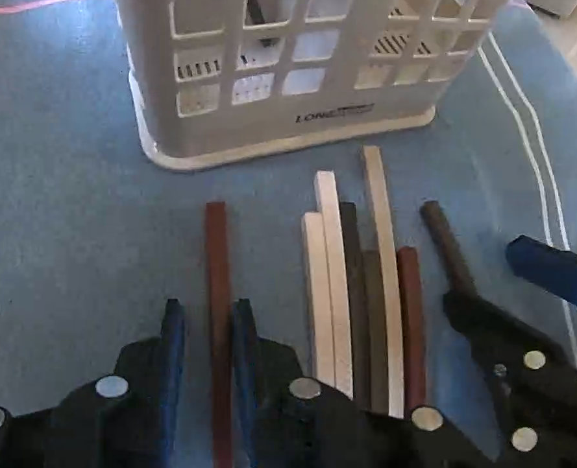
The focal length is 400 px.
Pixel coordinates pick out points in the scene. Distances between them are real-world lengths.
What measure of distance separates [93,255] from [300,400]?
0.085 meters

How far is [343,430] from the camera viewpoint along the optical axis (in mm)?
69

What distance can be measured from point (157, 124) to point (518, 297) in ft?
0.521

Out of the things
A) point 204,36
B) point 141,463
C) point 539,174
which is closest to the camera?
point 141,463

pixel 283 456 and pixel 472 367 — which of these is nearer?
pixel 283 456

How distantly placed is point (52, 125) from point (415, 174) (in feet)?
0.485

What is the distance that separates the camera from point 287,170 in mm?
151

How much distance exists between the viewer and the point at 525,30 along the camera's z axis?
0.683 ft

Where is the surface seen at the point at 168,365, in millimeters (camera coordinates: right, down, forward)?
(-26, 31, 85)

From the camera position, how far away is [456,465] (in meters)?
0.061

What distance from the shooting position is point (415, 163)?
163 millimetres

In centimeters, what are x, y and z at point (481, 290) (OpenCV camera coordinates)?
(7.9, 2.3, 14.8)

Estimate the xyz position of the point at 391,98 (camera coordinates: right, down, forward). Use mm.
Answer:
(42, -52, 147)

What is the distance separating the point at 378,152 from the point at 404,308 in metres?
0.063

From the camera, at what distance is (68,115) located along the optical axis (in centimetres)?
13.4

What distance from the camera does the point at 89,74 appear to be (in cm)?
14.2

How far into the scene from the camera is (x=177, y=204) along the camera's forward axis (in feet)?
0.445

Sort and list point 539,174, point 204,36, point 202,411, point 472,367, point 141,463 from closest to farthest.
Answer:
1. point 141,463
2. point 204,36
3. point 202,411
4. point 472,367
5. point 539,174

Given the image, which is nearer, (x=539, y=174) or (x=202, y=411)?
(x=202, y=411)

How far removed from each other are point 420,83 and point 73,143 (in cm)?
13.6

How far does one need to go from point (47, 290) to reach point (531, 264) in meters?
0.184

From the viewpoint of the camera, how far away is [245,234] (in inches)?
5.42
